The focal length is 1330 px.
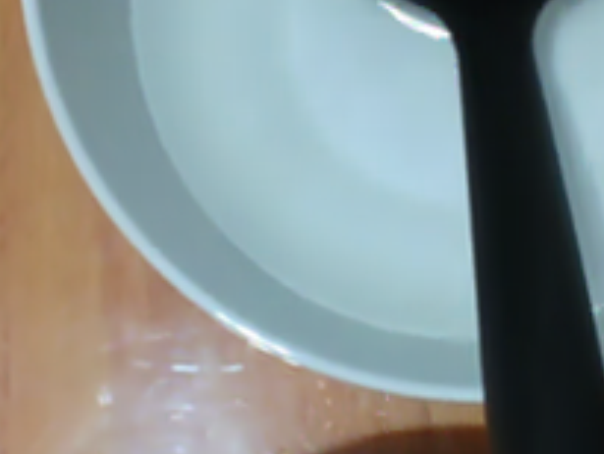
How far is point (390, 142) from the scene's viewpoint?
1.040 ft

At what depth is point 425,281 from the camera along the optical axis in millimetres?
308

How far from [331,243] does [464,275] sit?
0.105 feet

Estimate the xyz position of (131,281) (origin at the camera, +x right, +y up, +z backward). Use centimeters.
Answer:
(-4.3, -1.4, -33.4)

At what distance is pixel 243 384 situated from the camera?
32.9 cm

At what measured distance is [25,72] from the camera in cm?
34.3

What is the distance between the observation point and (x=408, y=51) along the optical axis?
12.59 inches

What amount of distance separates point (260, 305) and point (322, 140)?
2.41 inches

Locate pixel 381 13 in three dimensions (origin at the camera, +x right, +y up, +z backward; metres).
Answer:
(0.019, 0.051, -0.321)

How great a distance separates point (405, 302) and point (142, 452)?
3.08 inches

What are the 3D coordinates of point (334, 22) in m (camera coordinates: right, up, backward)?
(0.008, 0.049, -0.321)

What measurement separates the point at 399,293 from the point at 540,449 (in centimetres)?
12.3

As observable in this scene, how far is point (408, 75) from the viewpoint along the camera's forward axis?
319mm

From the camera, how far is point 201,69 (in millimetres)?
309

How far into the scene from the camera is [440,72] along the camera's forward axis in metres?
0.318

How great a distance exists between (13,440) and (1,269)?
1.69 inches

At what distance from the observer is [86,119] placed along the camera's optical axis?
0.262 m
